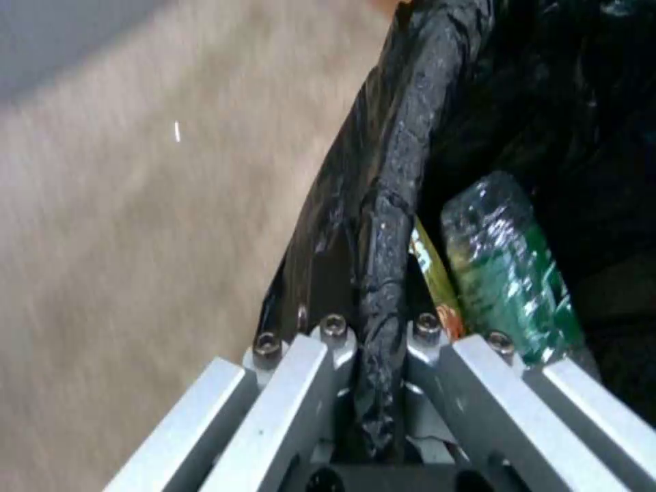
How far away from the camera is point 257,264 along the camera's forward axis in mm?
413

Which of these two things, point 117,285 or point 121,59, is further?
point 121,59

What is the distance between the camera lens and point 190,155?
427 millimetres

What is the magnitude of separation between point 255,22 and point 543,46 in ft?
1.604

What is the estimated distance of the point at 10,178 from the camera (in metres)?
0.343

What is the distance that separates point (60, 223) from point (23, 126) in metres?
0.099

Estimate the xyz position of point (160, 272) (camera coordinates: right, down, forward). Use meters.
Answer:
(-0.188, 0.023, 0.368)

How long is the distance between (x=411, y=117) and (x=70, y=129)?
431 mm

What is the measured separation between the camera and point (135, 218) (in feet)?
1.237

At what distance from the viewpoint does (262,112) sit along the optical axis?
0.491 m

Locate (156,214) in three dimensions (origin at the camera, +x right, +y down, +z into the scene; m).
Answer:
(-0.202, -0.027, 0.387)

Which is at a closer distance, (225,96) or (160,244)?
(160,244)

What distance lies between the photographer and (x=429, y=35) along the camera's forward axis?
0.114 meters

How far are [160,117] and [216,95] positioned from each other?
81mm

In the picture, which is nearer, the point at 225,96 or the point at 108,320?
the point at 108,320

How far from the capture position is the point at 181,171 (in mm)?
415

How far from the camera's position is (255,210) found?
43.6 cm
